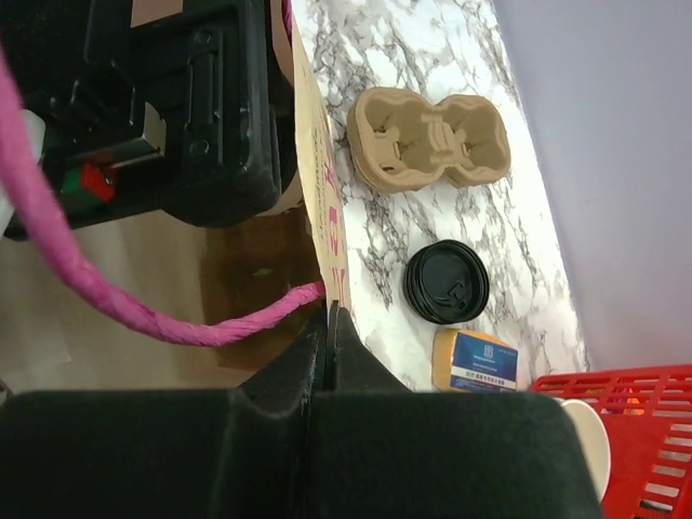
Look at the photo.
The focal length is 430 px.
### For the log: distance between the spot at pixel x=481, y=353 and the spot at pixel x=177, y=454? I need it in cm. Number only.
48.8

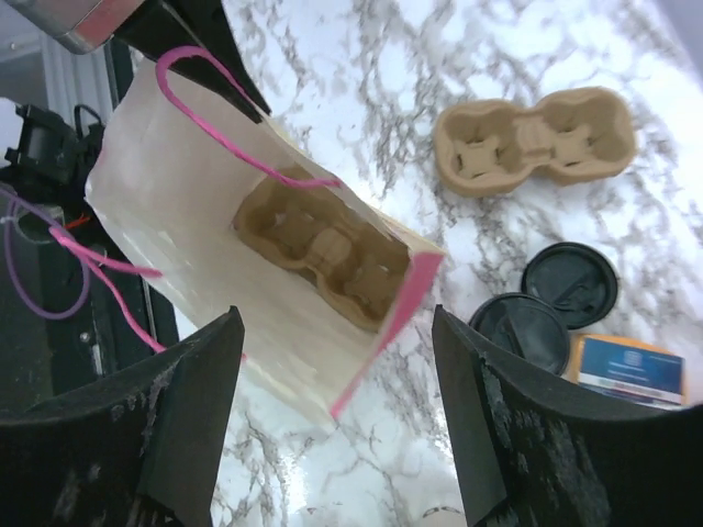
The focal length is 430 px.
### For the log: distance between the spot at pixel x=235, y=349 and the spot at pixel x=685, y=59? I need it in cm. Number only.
68.2

